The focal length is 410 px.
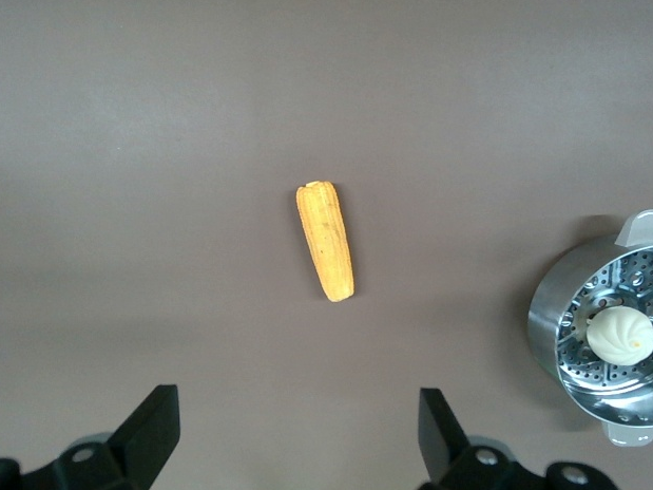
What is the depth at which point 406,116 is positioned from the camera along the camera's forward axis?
517 mm

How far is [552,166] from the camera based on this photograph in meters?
0.52

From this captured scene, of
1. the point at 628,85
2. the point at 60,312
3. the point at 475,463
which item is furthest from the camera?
the point at 60,312

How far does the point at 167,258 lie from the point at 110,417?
0.27 meters

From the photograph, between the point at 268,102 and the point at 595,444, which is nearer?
the point at 268,102

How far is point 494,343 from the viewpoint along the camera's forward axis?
0.58m

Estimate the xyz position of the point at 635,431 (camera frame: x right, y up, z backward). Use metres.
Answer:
(0.406, -0.244, -0.525)

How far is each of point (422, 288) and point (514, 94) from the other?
275mm

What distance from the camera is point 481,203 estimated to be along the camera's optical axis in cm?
53.6

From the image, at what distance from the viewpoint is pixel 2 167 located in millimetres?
541

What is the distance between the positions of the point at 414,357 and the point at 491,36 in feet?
1.42

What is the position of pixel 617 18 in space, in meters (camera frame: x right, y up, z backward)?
(0.351, 0.273, -0.488)

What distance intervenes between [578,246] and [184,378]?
0.58 meters

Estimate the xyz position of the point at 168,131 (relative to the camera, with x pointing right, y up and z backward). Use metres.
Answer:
(-0.204, 0.146, -0.527)

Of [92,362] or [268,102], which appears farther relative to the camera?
[92,362]

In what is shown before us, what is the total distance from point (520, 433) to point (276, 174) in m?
0.52

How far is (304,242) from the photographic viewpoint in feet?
1.81

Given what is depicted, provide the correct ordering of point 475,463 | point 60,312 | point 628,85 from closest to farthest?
point 475,463 → point 628,85 → point 60,312

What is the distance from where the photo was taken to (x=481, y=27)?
493mm

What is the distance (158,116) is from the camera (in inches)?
20.61

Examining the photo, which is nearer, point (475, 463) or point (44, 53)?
point (475, 463)

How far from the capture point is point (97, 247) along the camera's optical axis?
1.839 feet

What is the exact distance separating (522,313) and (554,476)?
52.0cm
